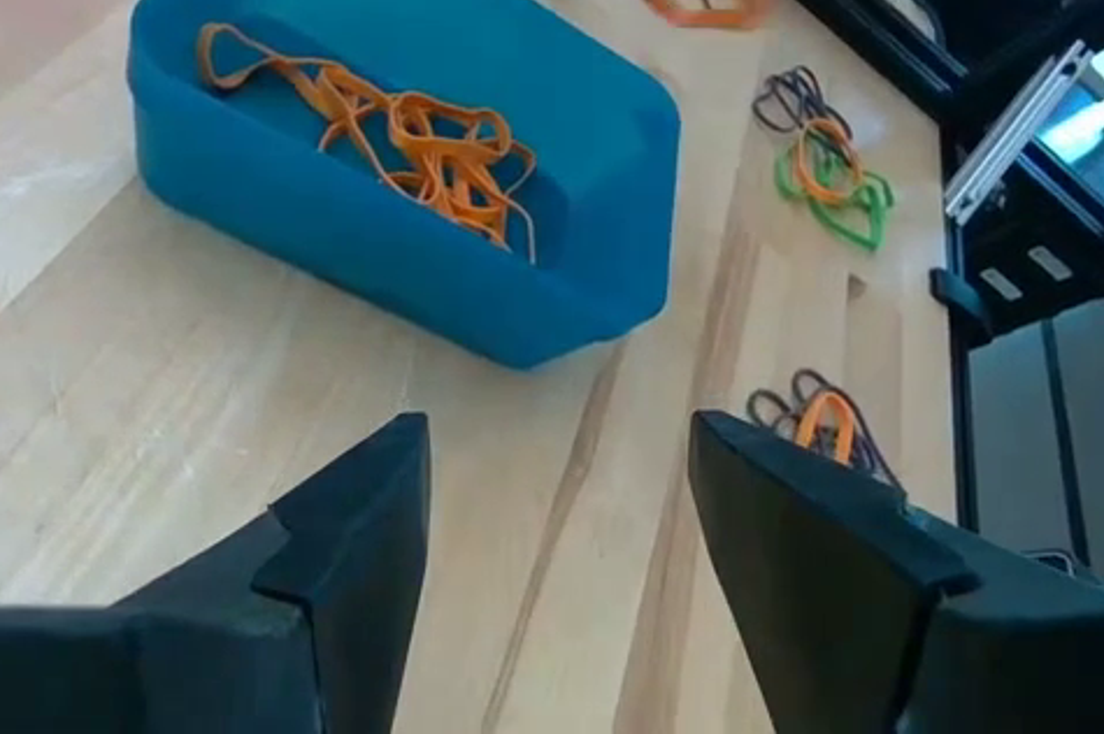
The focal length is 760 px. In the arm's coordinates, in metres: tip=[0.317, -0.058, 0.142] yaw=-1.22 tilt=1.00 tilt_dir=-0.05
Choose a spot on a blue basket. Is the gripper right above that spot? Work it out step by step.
Blue basket: at (412, 154)
Going straight down, the gripper lands at: (260, 612)
Offset right in the picture: about 0.026 m
Offset up in the picture: about 0.169 m
Picture right, in the arm's axes = (cos(yaw), sin(yaw)) = (cos(-1.22), sin(-1.22)) = (0.344, -0.939)
Picture up, in the arm's axes = (-sin(yaw), cos(yaw)) = (0.939, 0.344)
Move = offset right * picture right + offset up * picture up = 0.026 * (0.344, -0.939) + 0.169 * (0.939, 0.344) = (0.168, 0.034) m
Goal = tip + move = (0.317, -0.058) + (0.168, 0.034) = (0.485, -0.024) m
Distance to move = sqrt(0.168^2 + 0.034^2) = 0.171 m
Lined up (within 0.02 m)? 0.171 >= 0.02, so no
